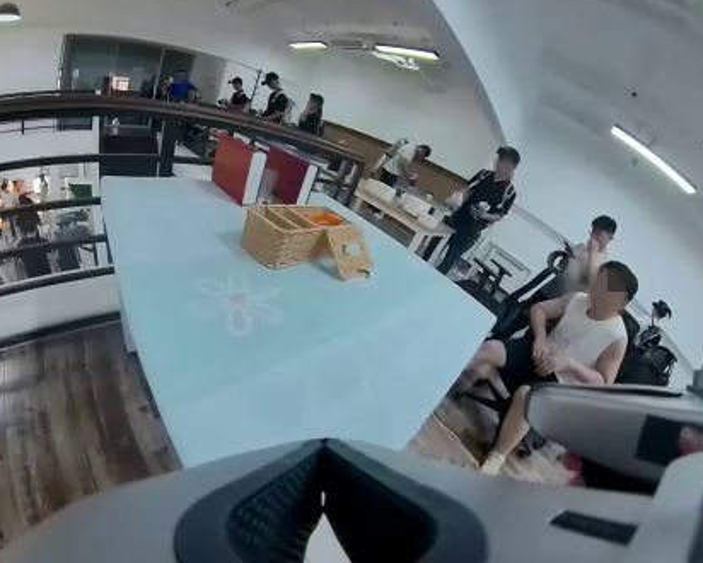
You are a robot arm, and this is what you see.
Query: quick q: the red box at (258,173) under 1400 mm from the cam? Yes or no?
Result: Yes.
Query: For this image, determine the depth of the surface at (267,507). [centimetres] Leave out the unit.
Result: 5.8
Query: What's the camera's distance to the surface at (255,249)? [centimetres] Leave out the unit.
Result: 53.4
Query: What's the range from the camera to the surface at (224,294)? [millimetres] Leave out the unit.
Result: 403
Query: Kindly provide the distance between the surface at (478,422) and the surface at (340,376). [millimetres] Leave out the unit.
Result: 1684
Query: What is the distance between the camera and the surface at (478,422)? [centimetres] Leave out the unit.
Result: 153.6
